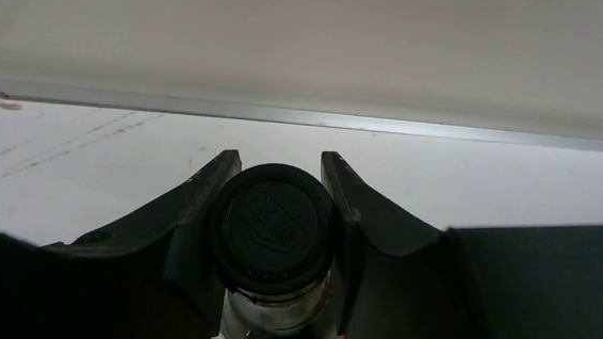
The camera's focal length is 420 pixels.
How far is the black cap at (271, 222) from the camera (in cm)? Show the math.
True span ≈ 3.2 cm
Edge pixels: (271, 164), (271, 294)
Apparent span = 294 - 164 = 130 px
Distance from the camera = focal length × true span / apparent span = 420 × 3.2 / 130 = 10.3 cm
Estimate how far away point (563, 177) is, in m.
0.52
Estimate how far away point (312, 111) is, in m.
0.54
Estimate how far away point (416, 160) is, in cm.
51.1
